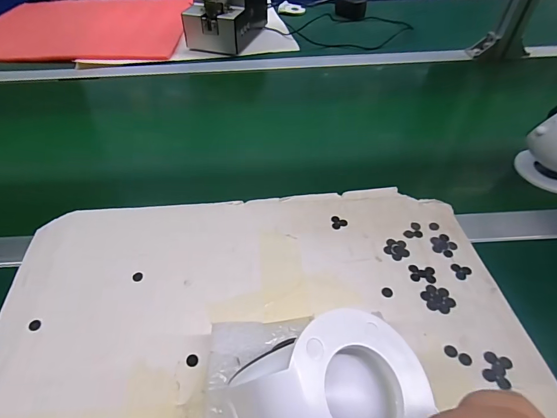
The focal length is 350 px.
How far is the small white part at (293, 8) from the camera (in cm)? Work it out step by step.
Edges: (278, 6), (305, 12)
Real size ≈ 7.3 cm
Size in pixels = √((305 - 278)² + (12 - 6)²) = 28 px
Depth = focal length × real size / size in pixels = 350 × 7.3 / 28 = 91.2 cm
